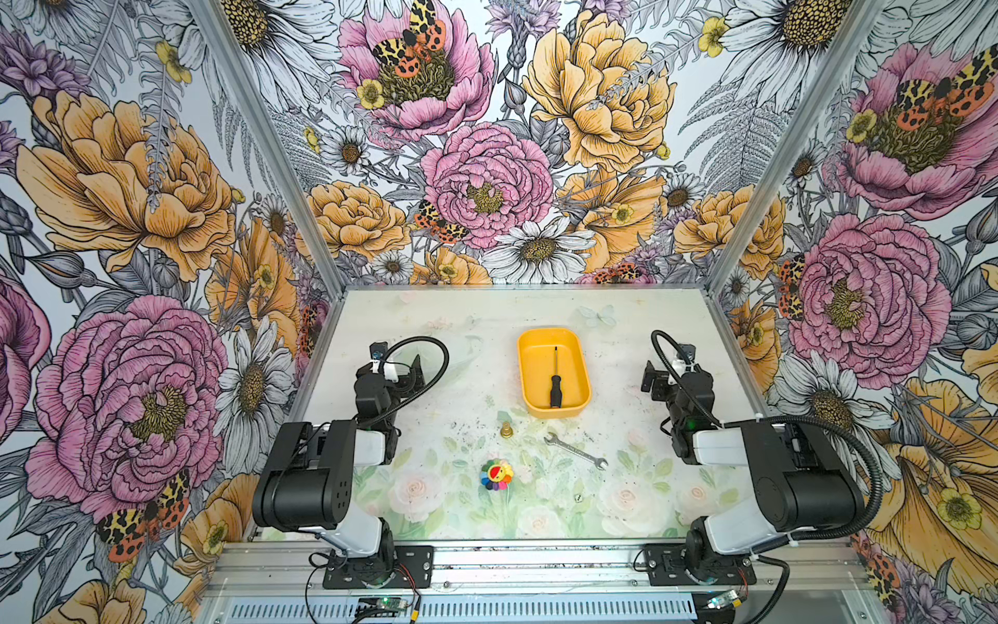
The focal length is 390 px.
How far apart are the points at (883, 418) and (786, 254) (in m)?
0.420
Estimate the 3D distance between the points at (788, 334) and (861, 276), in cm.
22.8
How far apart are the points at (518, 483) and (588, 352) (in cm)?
40.6
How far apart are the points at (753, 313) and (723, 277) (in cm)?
17.3
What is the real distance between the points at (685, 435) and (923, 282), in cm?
45.5
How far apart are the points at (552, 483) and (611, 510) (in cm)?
13.1
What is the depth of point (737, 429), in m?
0.593
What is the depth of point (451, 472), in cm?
87.3
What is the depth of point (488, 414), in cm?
96.4
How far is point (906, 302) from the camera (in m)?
0.671
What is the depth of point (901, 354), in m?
0.682
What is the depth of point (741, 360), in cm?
112.5
